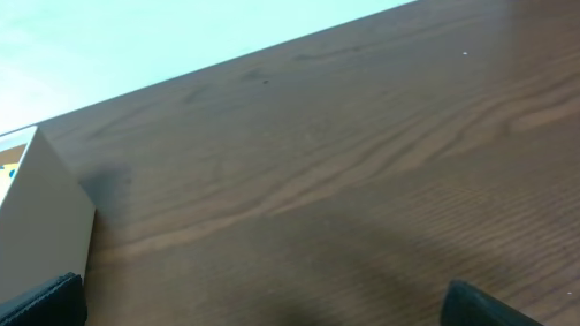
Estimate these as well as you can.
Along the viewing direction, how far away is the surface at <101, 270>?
0.297 m

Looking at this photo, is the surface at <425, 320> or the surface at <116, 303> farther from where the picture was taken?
the surface at <116, 303>

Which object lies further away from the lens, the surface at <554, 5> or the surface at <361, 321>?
the surface at <554, 5>

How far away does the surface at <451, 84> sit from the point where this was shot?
0.412 m

